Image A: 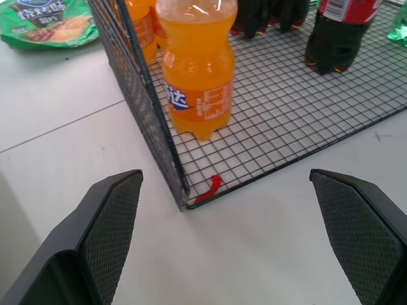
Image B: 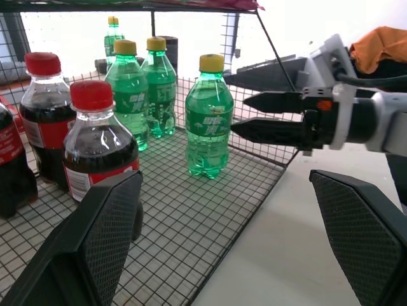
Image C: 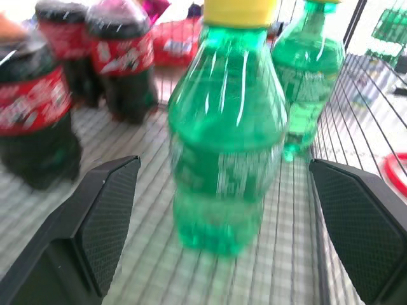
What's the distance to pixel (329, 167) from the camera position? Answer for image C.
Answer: About 88 millimeters from the camera.
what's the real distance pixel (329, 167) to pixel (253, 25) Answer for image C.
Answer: My estimate is 62 millimeters.
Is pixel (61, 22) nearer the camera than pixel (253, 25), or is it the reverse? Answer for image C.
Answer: It's pixel (253, 25).
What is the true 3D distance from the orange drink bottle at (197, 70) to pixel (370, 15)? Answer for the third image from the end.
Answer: Around 201 millimeters, point to point.
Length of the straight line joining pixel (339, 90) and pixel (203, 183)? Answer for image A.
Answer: My estimate is 198 millimeters.
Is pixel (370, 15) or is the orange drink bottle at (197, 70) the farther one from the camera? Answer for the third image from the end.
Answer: Pixel (370, 15) is further away.
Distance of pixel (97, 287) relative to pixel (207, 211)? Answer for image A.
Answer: The distance is about 144 millimeters.
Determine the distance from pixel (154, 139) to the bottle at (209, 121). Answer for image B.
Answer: My estimate is 167 millimeters.
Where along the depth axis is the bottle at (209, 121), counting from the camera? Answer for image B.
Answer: It's 298 millimeters away.
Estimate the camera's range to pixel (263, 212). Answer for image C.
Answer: About 218 millimeters.
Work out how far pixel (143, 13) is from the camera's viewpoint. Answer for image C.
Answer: Pixel (143, 13) sits about 250 millimeters away.
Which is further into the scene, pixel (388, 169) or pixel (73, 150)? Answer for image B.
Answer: Pixel (388, 169) is more distant.
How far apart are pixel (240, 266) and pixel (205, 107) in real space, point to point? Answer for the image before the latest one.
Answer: 172 millimeters
